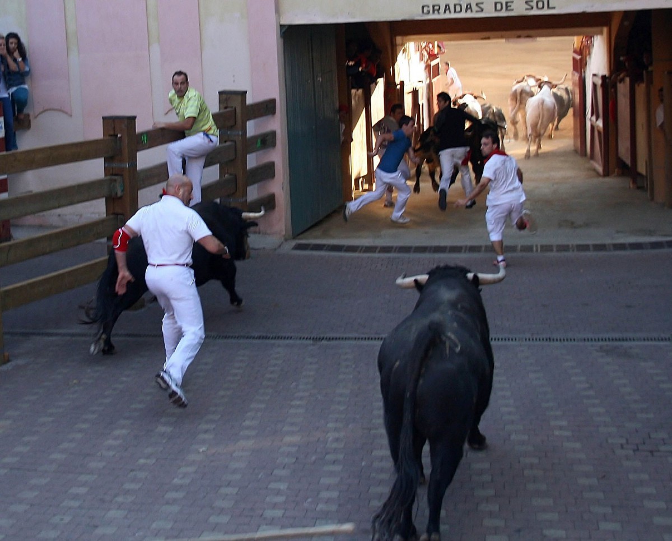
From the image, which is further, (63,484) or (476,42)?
(476,42)

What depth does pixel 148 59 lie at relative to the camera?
12812 millimetres

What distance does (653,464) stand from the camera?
19.0 feet

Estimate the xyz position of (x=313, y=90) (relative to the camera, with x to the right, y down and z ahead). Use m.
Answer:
(-0.31, -2.51, 13.84)

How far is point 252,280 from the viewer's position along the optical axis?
1084 centimetres

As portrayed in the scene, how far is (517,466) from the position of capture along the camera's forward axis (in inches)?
230

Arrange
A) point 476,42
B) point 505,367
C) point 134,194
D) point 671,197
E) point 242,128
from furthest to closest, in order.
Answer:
point 476,42, point 671,197, point 242,128, point 134,194, point 505,367

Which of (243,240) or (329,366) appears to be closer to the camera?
(329,366)

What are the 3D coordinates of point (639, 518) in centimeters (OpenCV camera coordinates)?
(156, 127, 510)

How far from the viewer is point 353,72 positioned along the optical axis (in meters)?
16.0

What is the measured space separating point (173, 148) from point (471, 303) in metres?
5.69

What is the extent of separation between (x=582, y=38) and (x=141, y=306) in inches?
594

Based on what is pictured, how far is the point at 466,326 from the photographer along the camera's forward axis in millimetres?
5293

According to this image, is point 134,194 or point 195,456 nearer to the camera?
point 195,456

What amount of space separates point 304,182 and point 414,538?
8.95 meters

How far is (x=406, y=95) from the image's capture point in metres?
21.5

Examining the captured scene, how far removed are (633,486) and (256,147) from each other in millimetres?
7679

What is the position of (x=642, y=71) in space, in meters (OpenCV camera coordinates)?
(4.79, -3.11, 15.52)

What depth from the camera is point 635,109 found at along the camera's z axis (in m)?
16.6

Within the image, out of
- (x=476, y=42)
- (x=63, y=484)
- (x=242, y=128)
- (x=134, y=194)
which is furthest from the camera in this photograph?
(x=476, y=42)

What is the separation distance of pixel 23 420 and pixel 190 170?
4598 millimetres

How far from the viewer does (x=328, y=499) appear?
546 centimetres

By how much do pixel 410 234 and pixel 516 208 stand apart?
2.49 meters
